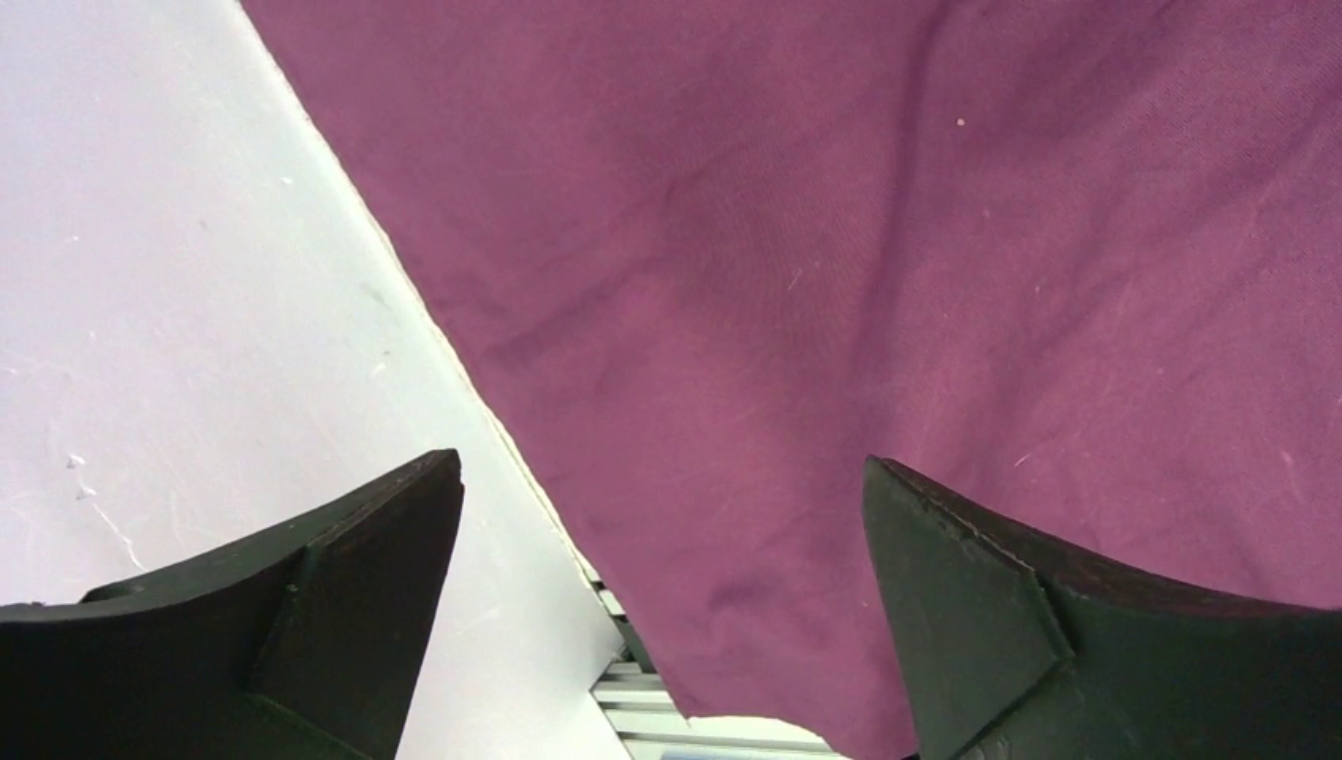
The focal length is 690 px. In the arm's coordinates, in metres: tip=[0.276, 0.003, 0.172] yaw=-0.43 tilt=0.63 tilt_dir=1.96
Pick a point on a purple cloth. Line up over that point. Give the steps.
Purple cloth: at (803, 236)
Spot straight below the gripper: (847, 275)
Error right in the picture ≈ -0.020 m
Error up in the picture ≈ 0.014 m
Picture right, in the arm's axes = (cos(yaw), sin(yaw)) = (cos(-0.43), sin(-0.43)) = (0.909, -0.417)
Picture up, in the arm's axes = (-sin(yaw), cos(yaw)) = (0.417, 0.909)
Move = error right · picture right + error up · picture up = -0.020 · (0.909, -0.417) + 0.014 · (0.417, 0.909) = (-0.012, 0.021) m
Goal = tip + move = (0.276, 0.003) + (-0.012, 0.021) = (0.264, 0.024) m
Length of the move = √((-0.012)² + 0.021²) = 0.024 m
Lined up before the move (within 0.02 m)? 0.024 ≥ 0.02, so no
